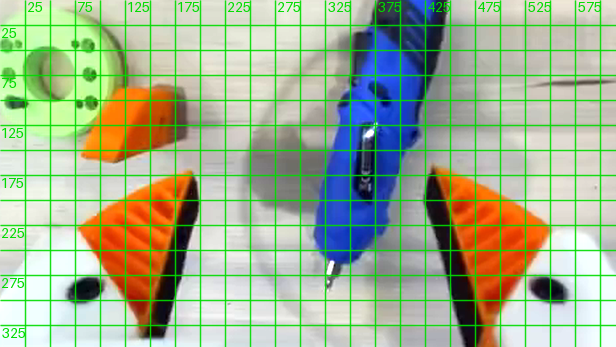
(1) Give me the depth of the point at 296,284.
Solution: Looks like 14.4 in.
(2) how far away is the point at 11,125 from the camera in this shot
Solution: The camera is 14.0 in from the point at 11,125.
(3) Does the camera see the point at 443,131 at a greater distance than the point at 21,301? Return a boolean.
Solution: true
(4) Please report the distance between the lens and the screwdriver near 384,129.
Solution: 11.8 in.
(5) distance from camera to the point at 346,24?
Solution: Maybe 13.0 in.
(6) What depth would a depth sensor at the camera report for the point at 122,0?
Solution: Looks like 13.2 in.
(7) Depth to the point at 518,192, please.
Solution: The point at 518,192 sits about 13.5 in away.
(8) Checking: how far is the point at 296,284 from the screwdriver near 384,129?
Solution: Around 5.5 in.
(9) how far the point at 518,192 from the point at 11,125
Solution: Roughly 14.7 in.
